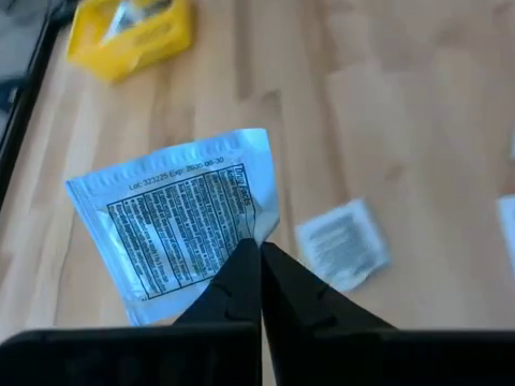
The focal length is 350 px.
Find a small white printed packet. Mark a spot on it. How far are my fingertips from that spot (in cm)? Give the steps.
Where the fingertips would meet: at (263, 256), depth ≈ 11.0 cm
Small white printed packet: at (343, 248), depth ≈ 23.6 cm
Ahead = object depth − fingertip depth = 23.6 − 11.0 = 12.6 cm
Right of the fingertips ≈ 6.6 cm
Down from the fingertips ≈ 1.6 cm
Total distance = √(ahead² + right² + down²) = √(12.6² + 6.6² + 1.6²) = 14.3 cm
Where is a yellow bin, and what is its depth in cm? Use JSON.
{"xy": [158, 38], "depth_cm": 38.0}
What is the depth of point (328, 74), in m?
0.305
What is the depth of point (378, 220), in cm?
23.6
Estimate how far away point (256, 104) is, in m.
0.325
